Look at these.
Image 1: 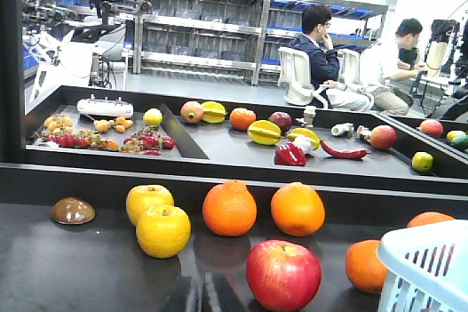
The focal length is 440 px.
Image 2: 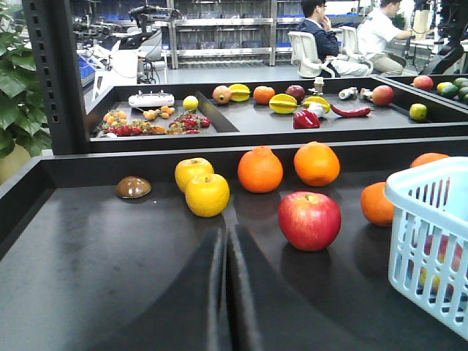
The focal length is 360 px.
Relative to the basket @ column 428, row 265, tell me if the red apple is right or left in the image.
Left
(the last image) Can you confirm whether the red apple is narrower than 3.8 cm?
No
